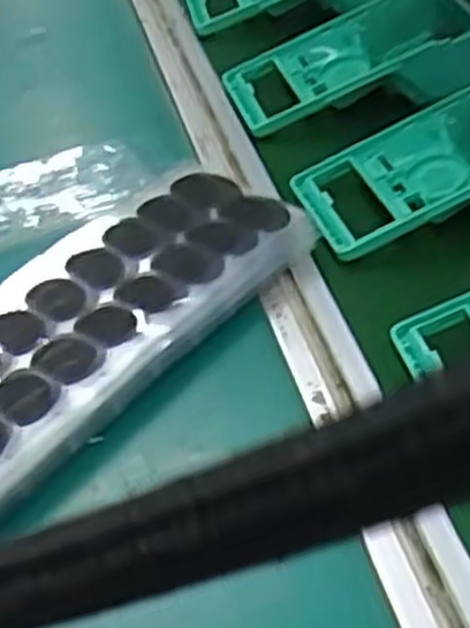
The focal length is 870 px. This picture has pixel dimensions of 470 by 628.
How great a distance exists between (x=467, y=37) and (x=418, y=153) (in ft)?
0.34

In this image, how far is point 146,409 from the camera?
406 millimetres

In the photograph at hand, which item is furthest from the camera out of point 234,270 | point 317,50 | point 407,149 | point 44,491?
point 317,50

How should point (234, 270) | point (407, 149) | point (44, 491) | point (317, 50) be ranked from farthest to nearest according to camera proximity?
1. point (317, 50)
2. point (407, 149)
3. point (234, 270)
4. point (44, 491)

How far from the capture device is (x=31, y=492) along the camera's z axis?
37.0cm

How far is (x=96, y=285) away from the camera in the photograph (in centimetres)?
43.6

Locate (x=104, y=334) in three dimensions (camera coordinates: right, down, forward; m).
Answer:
(-0.062, 0.010, 0.411)

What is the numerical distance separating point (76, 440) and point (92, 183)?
0.700ft

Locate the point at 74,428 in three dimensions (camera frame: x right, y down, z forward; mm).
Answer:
(-70, 50, 371)

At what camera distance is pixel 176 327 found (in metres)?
0.41

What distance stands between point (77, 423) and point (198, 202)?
0.539 ft

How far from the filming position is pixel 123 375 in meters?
0.39

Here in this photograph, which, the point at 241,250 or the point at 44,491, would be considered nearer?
the point at 44,491

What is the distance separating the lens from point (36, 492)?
37.2 centimetres

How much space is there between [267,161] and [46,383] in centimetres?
28.2

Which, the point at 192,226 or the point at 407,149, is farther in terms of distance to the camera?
the point at 407,149

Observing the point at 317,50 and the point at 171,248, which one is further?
the point at 317,50

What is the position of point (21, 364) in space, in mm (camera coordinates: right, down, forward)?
(-99, 24, 399)

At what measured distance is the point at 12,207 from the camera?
536 mm

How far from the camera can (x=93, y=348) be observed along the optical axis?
0.40m

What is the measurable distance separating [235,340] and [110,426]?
87 millimetres

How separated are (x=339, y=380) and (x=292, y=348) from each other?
33mm

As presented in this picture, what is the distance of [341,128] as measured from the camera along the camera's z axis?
1.993 feet
